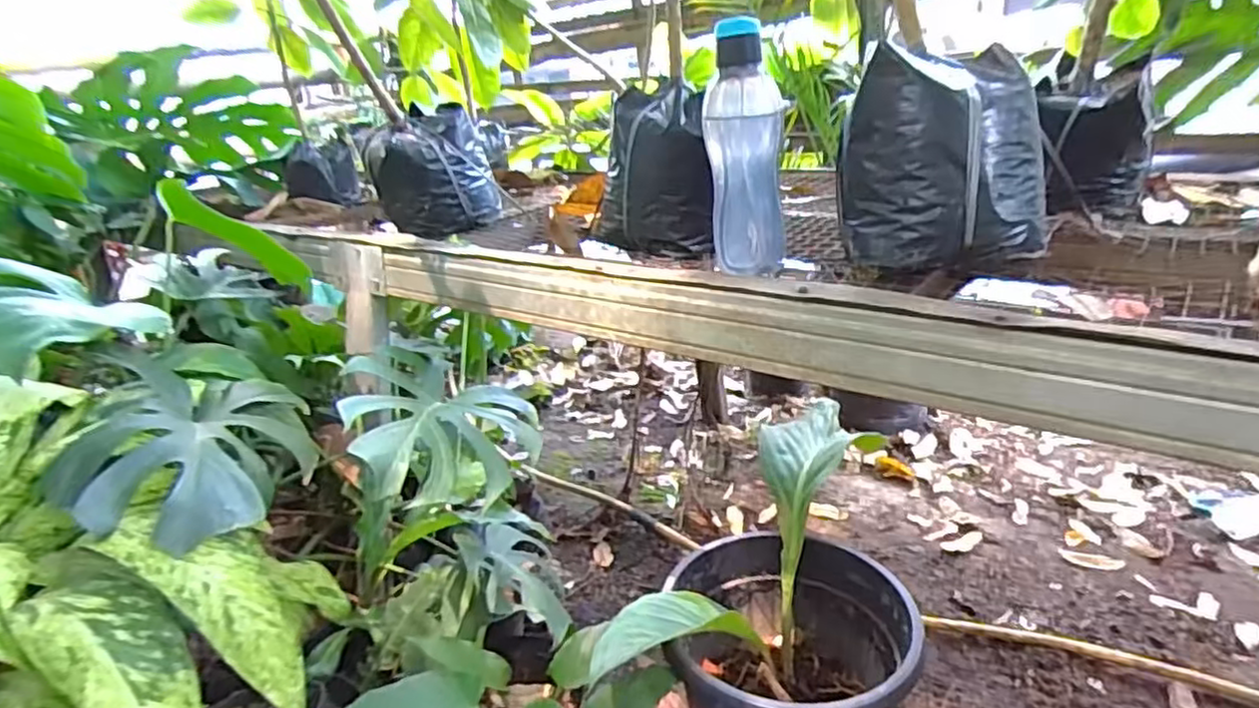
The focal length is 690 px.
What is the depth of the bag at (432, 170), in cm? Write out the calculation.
Edge pixels: (413, 107), (461, 233)
True size ≈ 21.9 cm
Size in the image = √((461 − 413)² + (233 − 107)²) = 135 px
Depth = focal length × true size / size in the image = 690 × 21.9 / 135 = 111.9 cm
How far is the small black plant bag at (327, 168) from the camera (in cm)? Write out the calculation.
Edge pixels: (282, 172), (358, 172)
True size ≈ 17.2 cm
Size in the image = 358 − 282 = 76 px
Depth = focal length × true size / size in the image = 690 × 17.2 / 76 = 156.2 cm
